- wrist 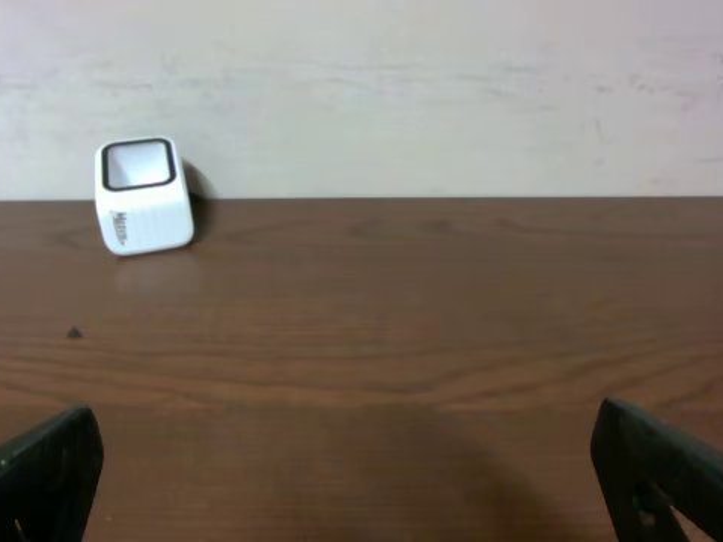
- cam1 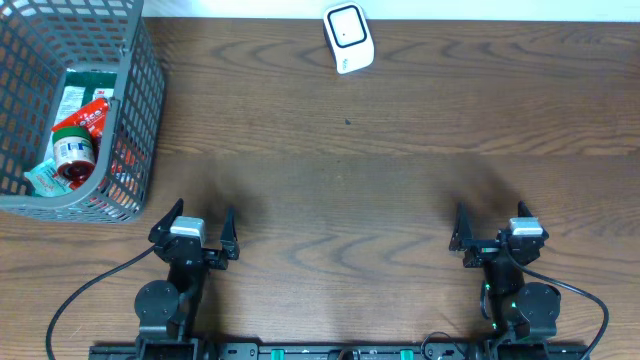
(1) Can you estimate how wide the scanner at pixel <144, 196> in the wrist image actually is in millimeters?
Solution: About 87 millimetres.
